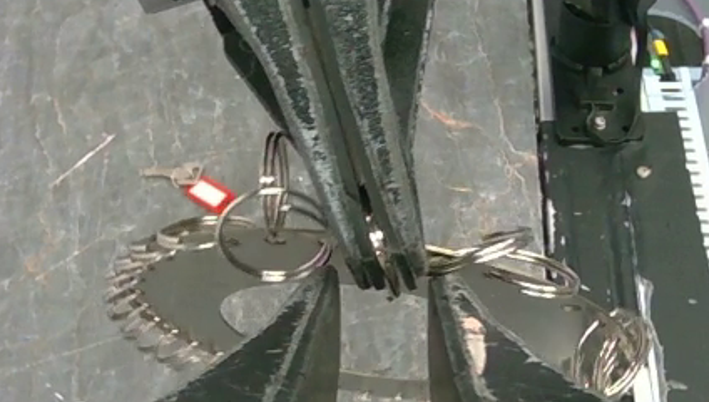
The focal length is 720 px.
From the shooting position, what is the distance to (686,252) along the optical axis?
0.515 m

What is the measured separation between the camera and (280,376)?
3.55 inches

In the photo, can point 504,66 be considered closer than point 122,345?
No

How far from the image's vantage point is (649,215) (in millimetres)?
535

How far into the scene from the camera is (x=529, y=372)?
0.291 ft

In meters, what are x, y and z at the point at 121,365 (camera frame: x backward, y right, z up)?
(-0.530, -0.167, -0.119)

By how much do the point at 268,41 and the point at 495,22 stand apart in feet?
1.912

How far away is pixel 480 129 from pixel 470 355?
519 millimetres

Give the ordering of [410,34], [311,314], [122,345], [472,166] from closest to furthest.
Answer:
[311,314], [410,34], [122,345], [472,166]

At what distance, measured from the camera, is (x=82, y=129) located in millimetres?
656

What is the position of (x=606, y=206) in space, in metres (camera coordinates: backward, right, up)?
(-0.546, 0.194, -0.004)

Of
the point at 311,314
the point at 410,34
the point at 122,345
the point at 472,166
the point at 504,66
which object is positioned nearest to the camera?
the point at 311,314

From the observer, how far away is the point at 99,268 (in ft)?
1.892

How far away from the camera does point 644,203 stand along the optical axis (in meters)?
0.541

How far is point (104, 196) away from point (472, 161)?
30.7cm

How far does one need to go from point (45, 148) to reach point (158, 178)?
0.115 metres

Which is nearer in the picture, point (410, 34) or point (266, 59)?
point (266, 59)

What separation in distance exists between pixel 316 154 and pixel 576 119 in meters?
0.500

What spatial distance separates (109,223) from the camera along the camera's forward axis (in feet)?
1.961

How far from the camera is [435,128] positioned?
608 millimetres

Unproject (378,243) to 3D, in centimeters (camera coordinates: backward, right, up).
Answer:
(-12.8, 0.4, -0.8)

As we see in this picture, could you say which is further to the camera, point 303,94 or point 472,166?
point 472,166

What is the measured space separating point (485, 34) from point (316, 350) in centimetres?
59.9
